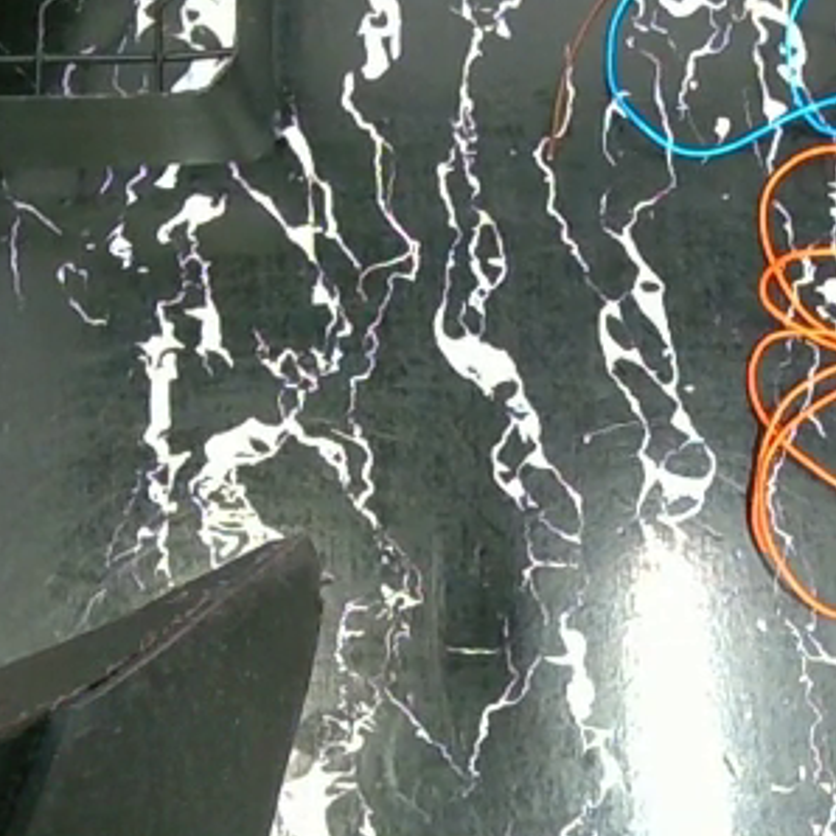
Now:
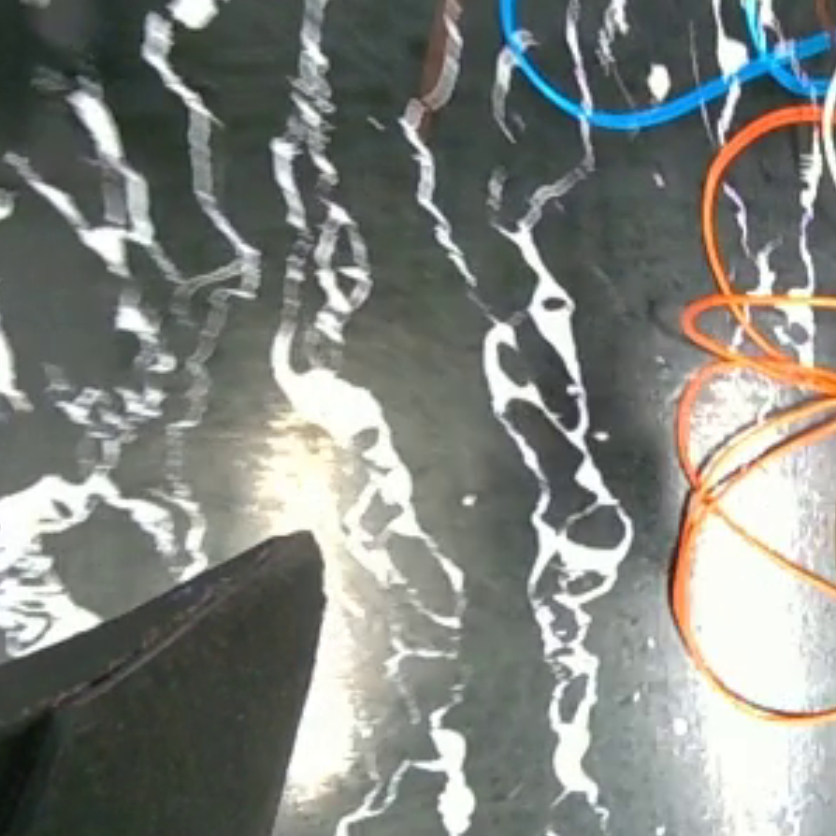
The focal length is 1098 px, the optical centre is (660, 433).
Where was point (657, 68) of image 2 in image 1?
[721, 119]
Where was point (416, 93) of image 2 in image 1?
[548, 132]
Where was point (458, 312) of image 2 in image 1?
[577, 293]
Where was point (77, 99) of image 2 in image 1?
[289, 132]
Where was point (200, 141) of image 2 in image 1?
[379, 163]
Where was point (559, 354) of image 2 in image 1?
[655, 325]
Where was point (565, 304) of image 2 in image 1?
[658, 287]
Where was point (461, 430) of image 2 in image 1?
[580, 383]
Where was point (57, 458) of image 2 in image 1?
[258, 404]
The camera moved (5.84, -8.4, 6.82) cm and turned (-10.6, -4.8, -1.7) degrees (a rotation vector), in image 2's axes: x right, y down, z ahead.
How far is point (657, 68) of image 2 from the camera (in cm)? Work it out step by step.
Same point in image 1: (721, 119)
Lens distortion: small
Corrected for the turn = (721, 119) rotated by (10.6, 4.8, 1.7) degrees = (836, -116)
Shift in y = -116 - 68 = -184 px
Pixels from centre = -116 - 433 = -549 px
Depth = (focal length * move down - pixels from centre * move ahead) / shift = (1098 * (-8.4) - (-549) * 6.82) / (-184) = (-9223.2 - (-3744.18)) / (-184) = -5479.02 / (-184) = 29.8 cm
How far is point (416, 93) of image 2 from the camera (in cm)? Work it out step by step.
Same point in image 1: (548, 132)
Lens distortion: small
Corrected for the turn = (548, 132) rotated by (10.6, 4.8, 1.7) degrees = (649, -101)
Shift in x = 649 - 416 = 233 px
Pixels from centre = 649 - 660 = -11 px
Depth = (focal length * move right - pixels from centre * move ahead) / shift = (1098 * 5.84 - (-11) * 6.82) / 233 = (6412.32 - (-75.02)) / 233 = 6487.34 / 233 = 27.8 cm
